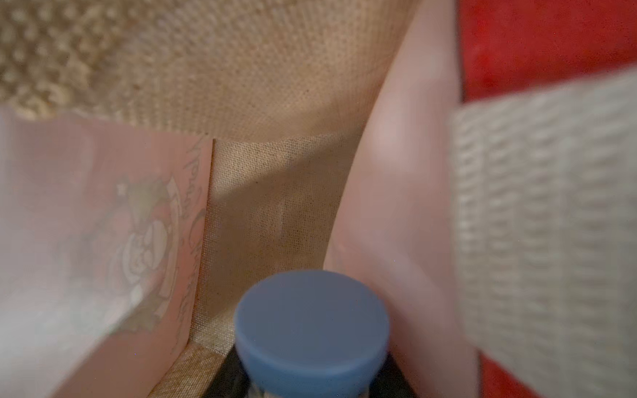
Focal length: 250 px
**Question:** Tell me which of the surface at (316, 3) and the surface at (276, 278) sits nearer to the lens.
**Answer:** surface at (316, 3)

**Question:** Which is at less depth: the surface at (324, 279) or the surface at (359, 390)?
**Answer:** surface at (359, 390)

**Question:** How much distance separates the camera from the surface at (163, 85)? Report lengths in cm. Number only.
**Answer:** 5.9

**Question:** Give me the direct distance from the surface at (549, 56) to the surface at (359, 390). Report lengths in cm. Number only.
**Answer:** 8.2

**Question:** Less than 3.4 centimetres between the lens and the surface at (249, 47)? Yes or no?
**Answer:** No.

**Question:** Give the depth of the surface at (549, 56) relative to the camera. Report lengths in cm. Number only.
**Answer:** 4.8

**Question:** how far the surface at (324, 279) from the surface at (249, 47)
Report lengths in cm. Number only.
**Answer:** 7.1

